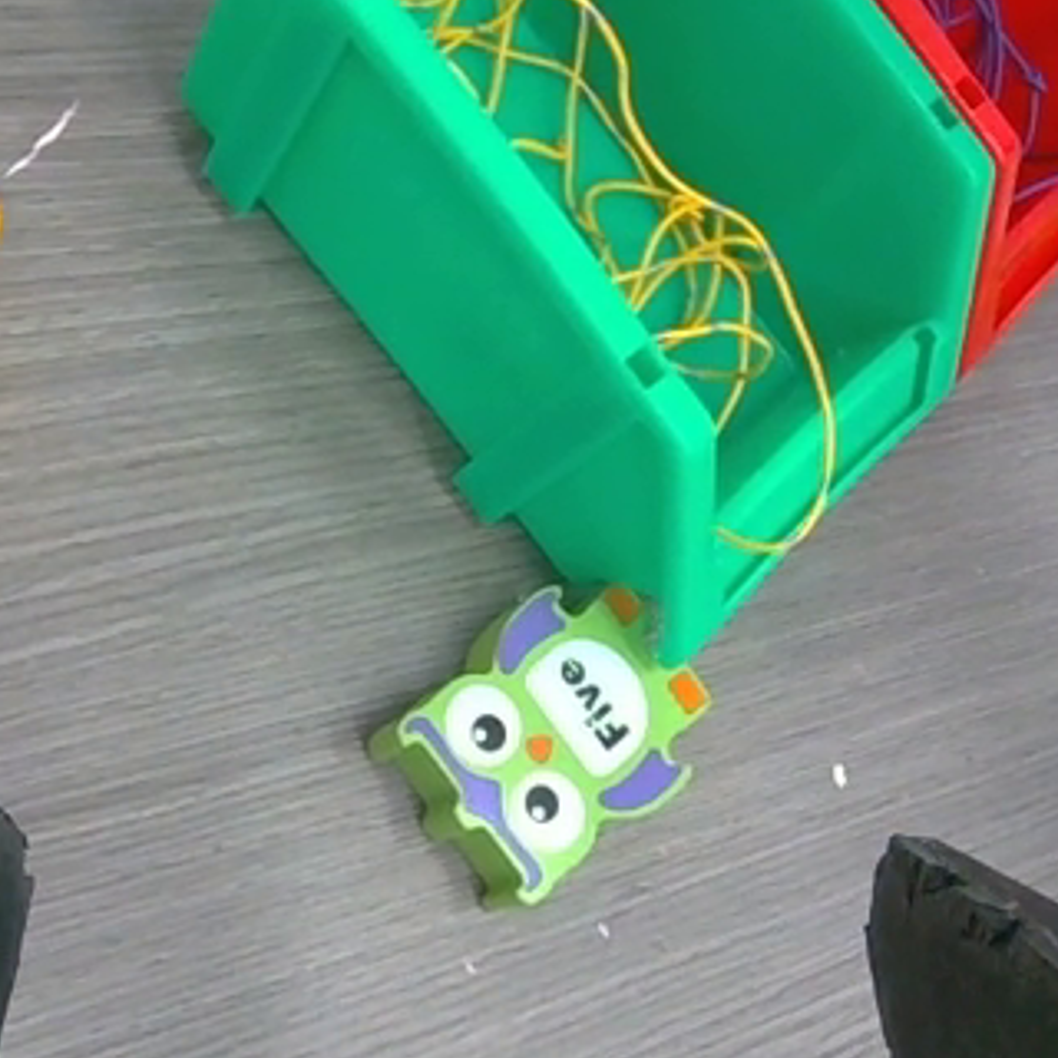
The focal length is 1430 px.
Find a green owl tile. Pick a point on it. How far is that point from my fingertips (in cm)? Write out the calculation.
Where the fingertips would meet: at (442, 861), depth ≈ 14.9 cm
Green owl tile: at (537, 762), depth ≈ 30.7 cm
Ahead = object depth - fingertip depth = 30.7 - 14.9 = 15.8 cm
Right of the fingertips ≈ 1.7 cm
Down from the fingertips ≈ -0.2 cm
Distance = sqrt(ahead^2 + right^2 + down^2) = sqrt(15.8^2 + 1.7^2 + (-0.2)^2) = 15.9 cm
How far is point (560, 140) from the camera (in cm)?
36.6
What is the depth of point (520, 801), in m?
0.304
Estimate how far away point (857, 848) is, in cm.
36.1
